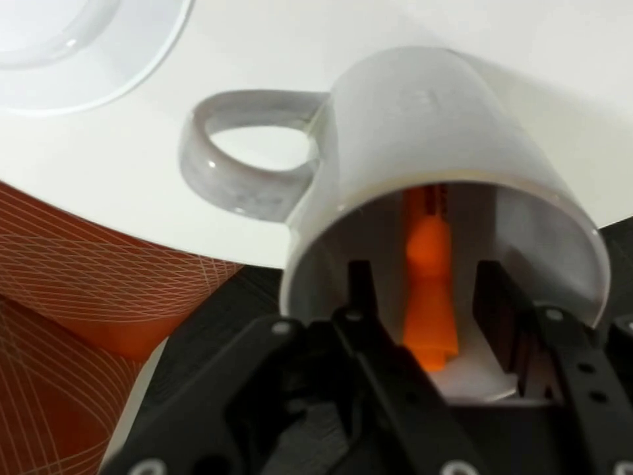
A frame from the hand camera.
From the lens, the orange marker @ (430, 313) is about 164 mm away.
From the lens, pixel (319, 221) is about 121 mm away.
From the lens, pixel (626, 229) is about 1115 mm away.
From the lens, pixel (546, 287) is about 150 mm away.
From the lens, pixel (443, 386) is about 162 mm away.
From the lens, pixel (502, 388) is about 154 mm away.
